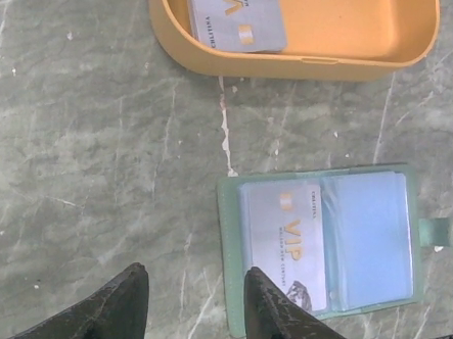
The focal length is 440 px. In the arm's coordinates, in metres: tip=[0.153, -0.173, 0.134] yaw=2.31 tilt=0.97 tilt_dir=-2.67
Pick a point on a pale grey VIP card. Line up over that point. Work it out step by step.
Pale grey VIP card: pixel (237, 20)
Where the gripper would land: (128, 258)
Offset right in the picture: about 0.054 m
Offset up in the picture: about 0.140 m
Picture right, in the arm's axes = (cos(yaw), sin(yaw)) = (cos(2.31), sin(2.31)) = (-0.674, 0.739)
Picture up, in the arm's axes = (-sin(yaw), cos(yaw)) = (-0.739, -0.674)
Move = offset right * picture right + offset up * picture up = 0.054 * (-0.674, 0.739) + 0.140 * (-0.739, -0.674) = (-0.140, -0.054) m
Target = tip + move = (0.153, -0.173) + (-0.140, -0.054) = (0.013, -0.227) m
Distance to move = sqrt((-0.140)^2 + (-0.054)^2) = 0.150 m
Lined up to begin with (within 0.02 m)? 0.150 >= 0.02, so no
